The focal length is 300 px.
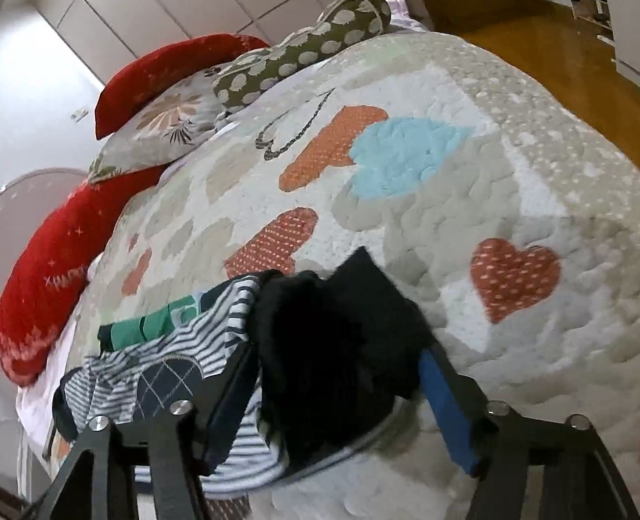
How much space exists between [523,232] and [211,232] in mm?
283

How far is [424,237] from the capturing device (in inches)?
6.12

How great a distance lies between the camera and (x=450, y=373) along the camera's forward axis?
0.085 m

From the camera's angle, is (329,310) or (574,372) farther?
(329,310)

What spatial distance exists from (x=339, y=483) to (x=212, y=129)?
2.341 ft

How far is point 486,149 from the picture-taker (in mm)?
161

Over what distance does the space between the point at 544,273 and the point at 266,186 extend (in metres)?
0.252

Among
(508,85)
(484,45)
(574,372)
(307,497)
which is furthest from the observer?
(484,45)

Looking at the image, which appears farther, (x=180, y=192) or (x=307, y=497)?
(x=180, y=192)

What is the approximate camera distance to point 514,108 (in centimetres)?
17.1

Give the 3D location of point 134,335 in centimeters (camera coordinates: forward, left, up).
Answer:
(21.9, 16.1, -6.3)

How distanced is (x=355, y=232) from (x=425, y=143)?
84 mm

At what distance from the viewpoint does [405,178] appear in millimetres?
186

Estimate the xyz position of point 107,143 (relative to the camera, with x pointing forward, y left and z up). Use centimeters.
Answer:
(63.3, 58.9, 32.4)

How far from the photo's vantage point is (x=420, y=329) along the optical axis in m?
0.117

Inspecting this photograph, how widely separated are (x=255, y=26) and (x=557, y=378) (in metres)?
2.202

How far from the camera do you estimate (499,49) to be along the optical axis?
1.208 m

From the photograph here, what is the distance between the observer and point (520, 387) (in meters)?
0.091

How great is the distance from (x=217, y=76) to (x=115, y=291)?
492mm

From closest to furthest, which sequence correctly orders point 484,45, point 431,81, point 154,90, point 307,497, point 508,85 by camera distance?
point 307,497
point 508,85
point 431,81
point 154,90
point 484,45

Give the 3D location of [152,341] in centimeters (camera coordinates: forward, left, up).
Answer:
(21.1, 13.6, -6.4)

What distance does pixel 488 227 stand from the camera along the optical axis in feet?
0.448

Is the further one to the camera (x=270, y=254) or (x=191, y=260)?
(x=191, y=260)
